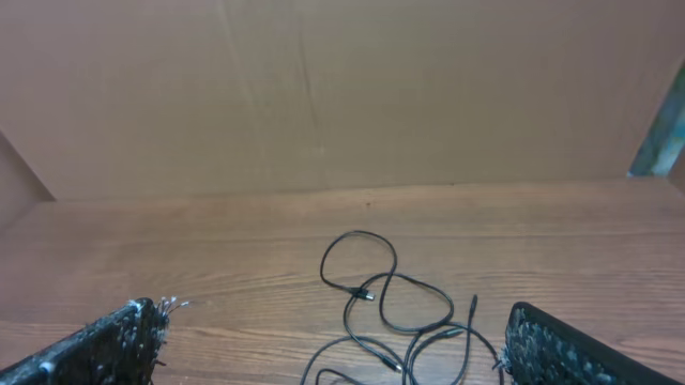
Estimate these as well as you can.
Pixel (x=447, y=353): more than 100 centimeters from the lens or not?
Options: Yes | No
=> No
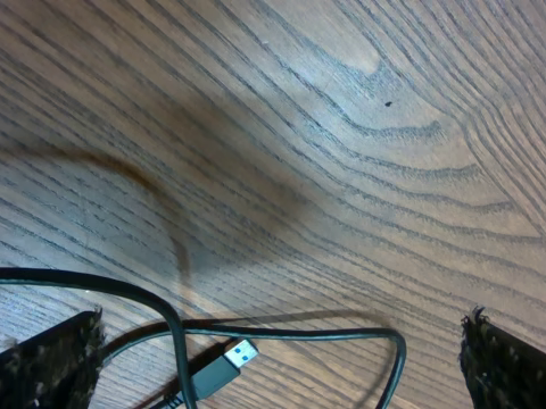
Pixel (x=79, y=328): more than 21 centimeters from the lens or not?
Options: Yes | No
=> No
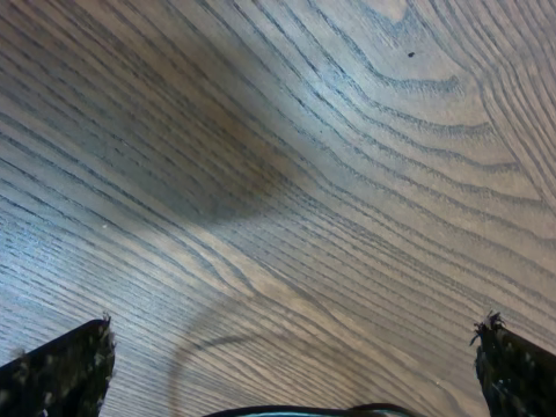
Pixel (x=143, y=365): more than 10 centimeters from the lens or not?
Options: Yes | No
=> Yes
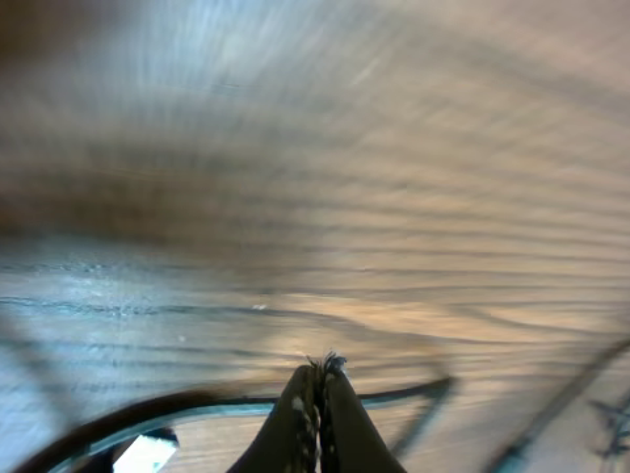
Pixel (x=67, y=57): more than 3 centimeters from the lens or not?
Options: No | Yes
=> Yes
